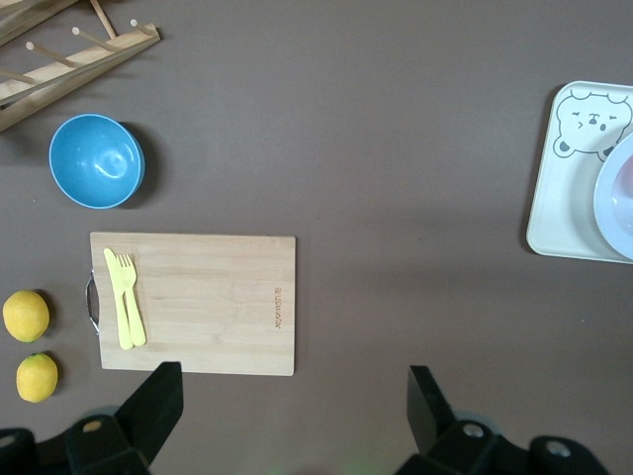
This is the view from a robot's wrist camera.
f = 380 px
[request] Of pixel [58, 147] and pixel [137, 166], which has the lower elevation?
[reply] Pixel [137, 166].
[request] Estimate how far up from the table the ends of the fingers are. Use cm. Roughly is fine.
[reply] 46 cm.
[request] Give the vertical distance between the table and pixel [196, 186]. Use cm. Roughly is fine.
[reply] 0 cm.
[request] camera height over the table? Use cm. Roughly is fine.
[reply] 61 cm.
